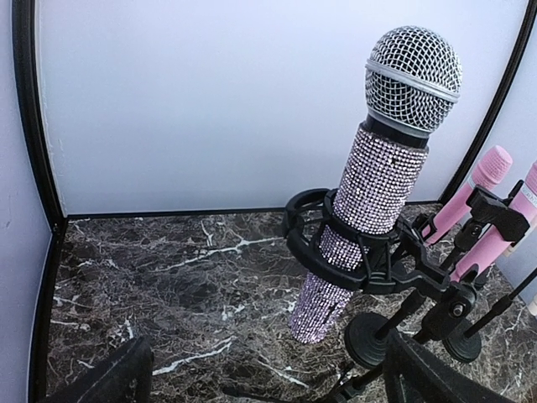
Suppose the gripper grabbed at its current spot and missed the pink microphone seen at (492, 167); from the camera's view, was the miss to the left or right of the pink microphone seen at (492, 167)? left
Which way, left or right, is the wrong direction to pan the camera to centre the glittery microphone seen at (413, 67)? left
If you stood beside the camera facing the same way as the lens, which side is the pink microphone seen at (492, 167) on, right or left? right
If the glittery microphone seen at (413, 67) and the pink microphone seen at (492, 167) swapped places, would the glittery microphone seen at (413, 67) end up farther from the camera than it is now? yes
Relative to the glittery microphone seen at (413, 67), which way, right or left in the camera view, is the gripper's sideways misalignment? left
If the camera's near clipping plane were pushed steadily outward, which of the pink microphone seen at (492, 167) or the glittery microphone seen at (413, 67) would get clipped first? the glittery microphone
